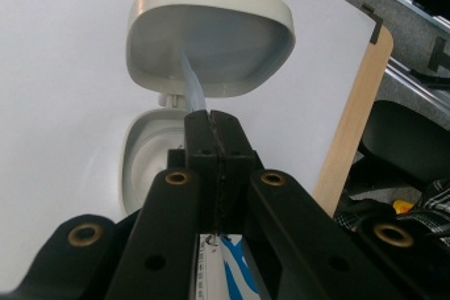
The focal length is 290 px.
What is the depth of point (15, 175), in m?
0.240
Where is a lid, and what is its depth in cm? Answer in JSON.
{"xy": [223, 23], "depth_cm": 11.9}
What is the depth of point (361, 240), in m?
0.061
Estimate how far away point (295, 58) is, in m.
0.328
